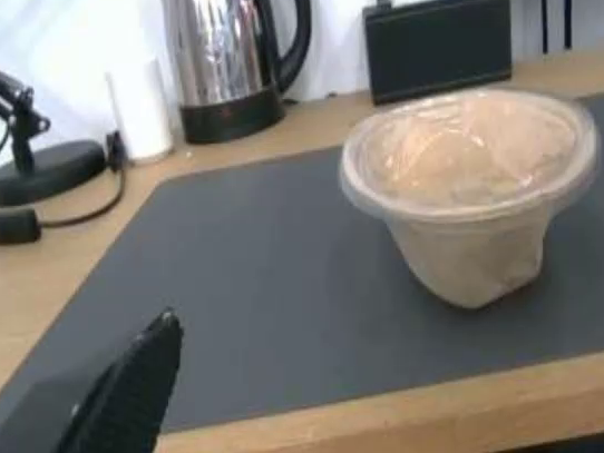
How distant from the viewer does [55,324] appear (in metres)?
0.386

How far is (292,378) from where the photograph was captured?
0.891 ft

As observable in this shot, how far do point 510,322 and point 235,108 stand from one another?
1.753ft

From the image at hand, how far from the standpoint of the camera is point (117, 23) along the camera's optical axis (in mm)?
880

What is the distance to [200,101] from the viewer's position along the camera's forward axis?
742 mm

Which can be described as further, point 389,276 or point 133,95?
point 133,95

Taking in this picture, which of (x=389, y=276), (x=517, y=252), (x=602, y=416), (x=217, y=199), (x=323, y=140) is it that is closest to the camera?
(x=602, y=416)

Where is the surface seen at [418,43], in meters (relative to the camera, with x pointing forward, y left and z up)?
(0.729, -0.159, 0.186)

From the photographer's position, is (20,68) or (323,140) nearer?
(323,140)

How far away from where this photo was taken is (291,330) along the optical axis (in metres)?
0.311

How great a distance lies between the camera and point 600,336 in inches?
9.56

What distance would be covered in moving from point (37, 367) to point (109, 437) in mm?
282

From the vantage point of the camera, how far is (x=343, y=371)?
267 mm

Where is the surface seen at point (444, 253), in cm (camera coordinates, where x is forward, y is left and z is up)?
(26.4, -7.1, -1.0)

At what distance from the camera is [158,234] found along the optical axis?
497 mm

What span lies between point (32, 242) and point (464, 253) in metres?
0.456

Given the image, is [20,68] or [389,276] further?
[20,68]

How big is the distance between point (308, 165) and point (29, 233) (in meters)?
0.280

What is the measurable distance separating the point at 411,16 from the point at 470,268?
508mm

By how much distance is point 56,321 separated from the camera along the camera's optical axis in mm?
392

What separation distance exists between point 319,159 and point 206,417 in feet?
1.189

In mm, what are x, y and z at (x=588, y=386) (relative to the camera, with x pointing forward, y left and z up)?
(216, -121, -51)

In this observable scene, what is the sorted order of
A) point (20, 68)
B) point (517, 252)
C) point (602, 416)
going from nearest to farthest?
1. point (602, 416)
2. point (517, 252)
3. point (20, 68)
